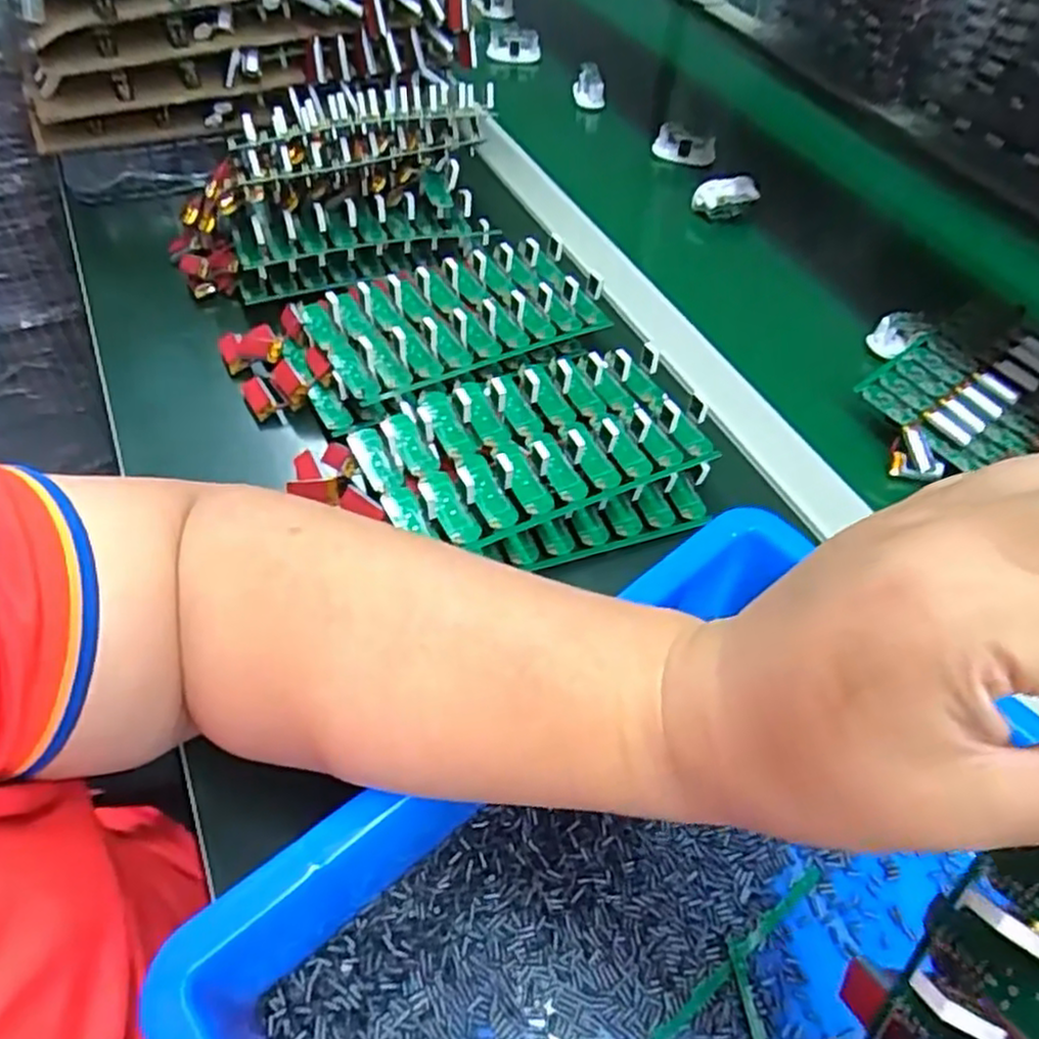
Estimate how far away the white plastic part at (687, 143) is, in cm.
70.9
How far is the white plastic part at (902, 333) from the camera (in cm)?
53.1
